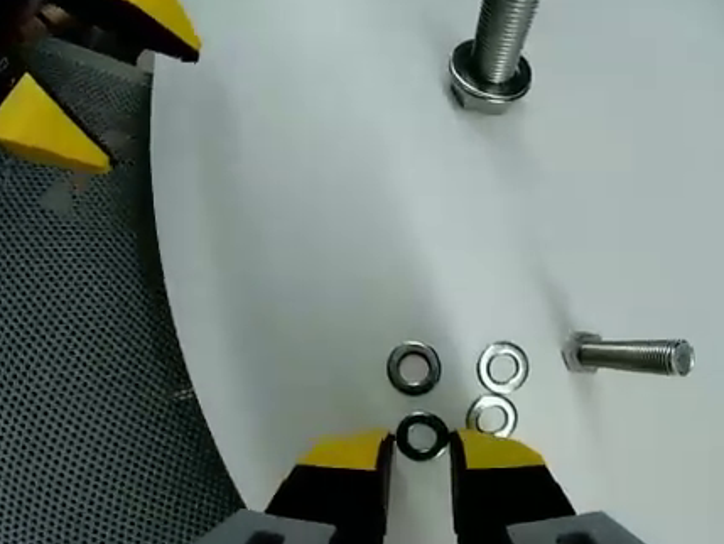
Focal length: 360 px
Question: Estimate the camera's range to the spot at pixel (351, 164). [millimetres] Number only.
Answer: 145

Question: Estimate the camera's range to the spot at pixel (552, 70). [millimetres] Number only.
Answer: 141

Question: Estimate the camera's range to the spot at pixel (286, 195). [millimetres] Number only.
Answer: 147

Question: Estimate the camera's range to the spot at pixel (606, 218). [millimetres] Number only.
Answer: 125

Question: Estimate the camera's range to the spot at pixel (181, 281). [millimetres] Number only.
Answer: 147

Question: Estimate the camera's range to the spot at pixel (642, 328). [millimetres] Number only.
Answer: 114

